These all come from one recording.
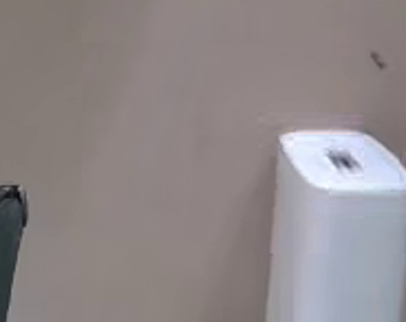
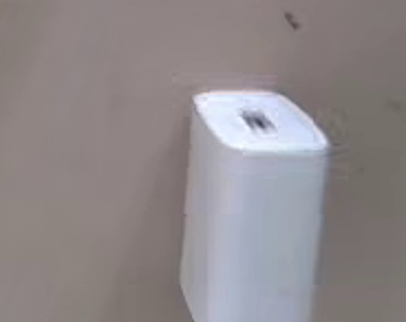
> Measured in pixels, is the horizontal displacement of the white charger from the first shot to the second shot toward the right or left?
left
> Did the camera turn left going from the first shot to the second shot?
no
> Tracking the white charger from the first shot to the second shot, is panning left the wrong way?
no
